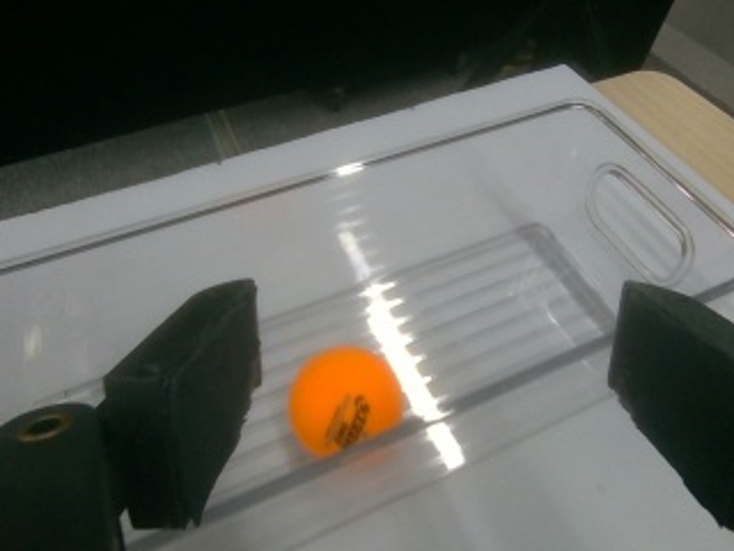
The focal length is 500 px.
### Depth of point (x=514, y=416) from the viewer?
roughly 7.8 inches

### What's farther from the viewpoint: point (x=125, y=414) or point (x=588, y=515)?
point (x=588, y=515)

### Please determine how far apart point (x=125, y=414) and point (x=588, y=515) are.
roughly 6.8 inches

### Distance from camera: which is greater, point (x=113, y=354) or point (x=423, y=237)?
point (x=423, y=237)

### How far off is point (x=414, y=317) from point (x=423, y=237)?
roughly 1.8 inches

